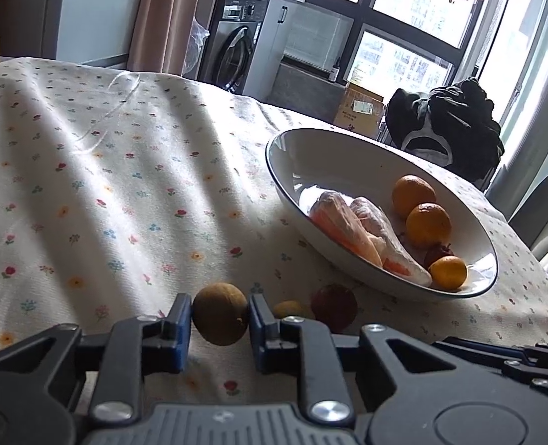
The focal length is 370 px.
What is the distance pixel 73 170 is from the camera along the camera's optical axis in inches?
8.24

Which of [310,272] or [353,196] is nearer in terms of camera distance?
[310,272]

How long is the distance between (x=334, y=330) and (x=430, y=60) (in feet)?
9.208

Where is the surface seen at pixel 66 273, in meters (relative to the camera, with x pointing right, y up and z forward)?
(-0.103, -0.026, 0.164)

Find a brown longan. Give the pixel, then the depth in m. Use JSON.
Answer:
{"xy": [220, 314], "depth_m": 0.135}

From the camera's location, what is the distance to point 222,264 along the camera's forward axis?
213 millimetres

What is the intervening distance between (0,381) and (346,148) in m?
0.338

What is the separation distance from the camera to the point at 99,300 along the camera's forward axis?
6.20 inches

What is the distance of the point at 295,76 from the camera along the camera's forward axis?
266.3cm

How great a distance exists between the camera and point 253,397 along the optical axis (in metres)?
0.154

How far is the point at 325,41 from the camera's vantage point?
260.3 centimetres

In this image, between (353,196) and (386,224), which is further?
(353,196)

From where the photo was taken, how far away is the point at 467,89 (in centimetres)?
111.5

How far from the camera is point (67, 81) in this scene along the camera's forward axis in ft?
1.190

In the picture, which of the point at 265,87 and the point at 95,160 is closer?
the point at 95,160

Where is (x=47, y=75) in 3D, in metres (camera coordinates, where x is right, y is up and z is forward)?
(-0.269, 0.181, 0.363)

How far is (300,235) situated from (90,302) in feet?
0.491

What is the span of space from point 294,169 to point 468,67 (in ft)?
8.416
